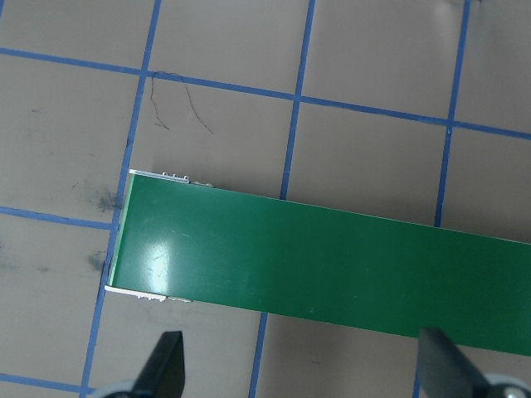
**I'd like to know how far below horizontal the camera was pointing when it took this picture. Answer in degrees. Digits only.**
85

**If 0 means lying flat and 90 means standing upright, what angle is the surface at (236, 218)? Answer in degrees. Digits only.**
0

